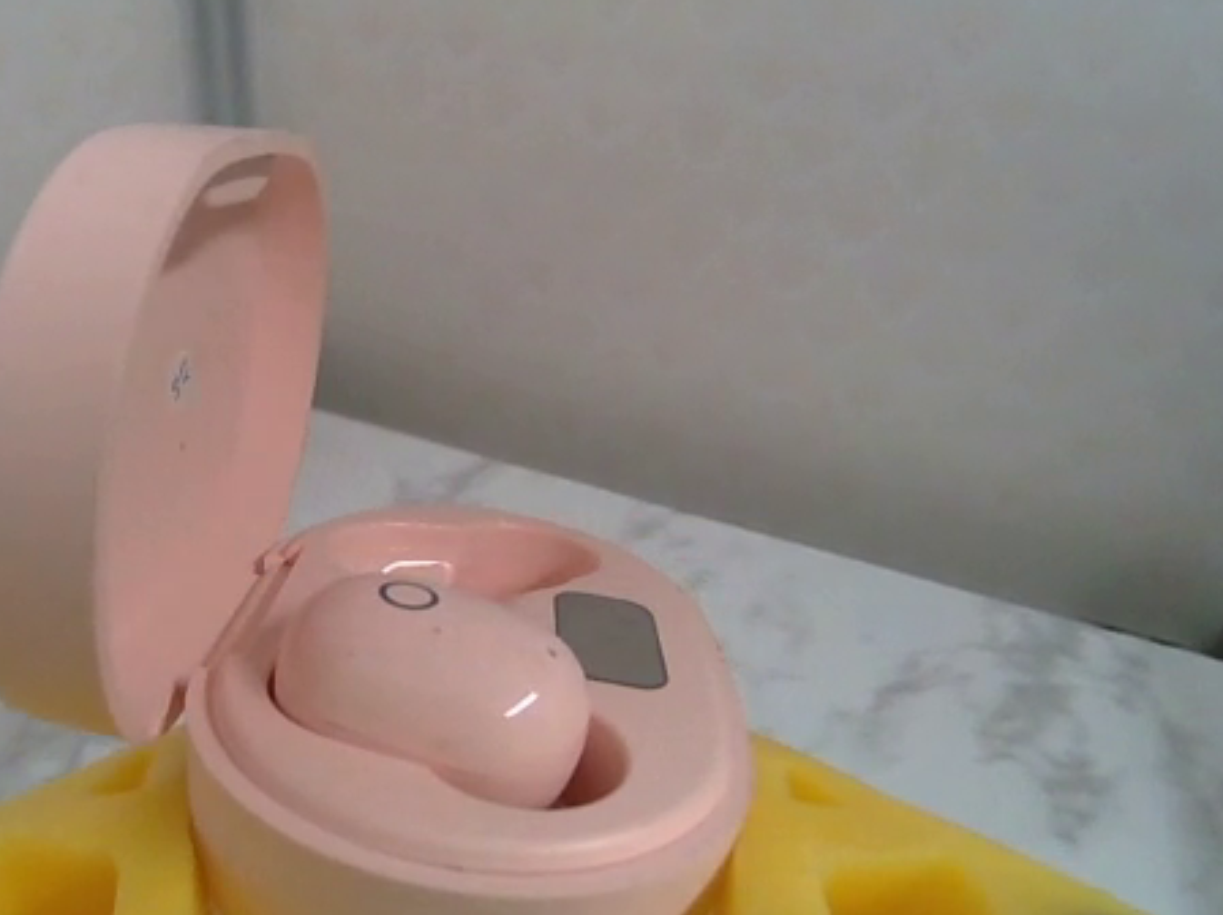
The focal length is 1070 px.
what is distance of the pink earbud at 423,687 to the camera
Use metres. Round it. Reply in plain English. Relative to the camera, the pink earbud at 423,687 sits at a depth of 0.07 metres.
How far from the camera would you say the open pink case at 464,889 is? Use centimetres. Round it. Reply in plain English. From the viewpoint of this photo, the open pink case at 464,889 is 6 centimetres away.
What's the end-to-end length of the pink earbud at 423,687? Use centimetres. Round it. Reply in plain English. Tip to tip, the pink earbud at 423,687 measures about 2 centimetres.
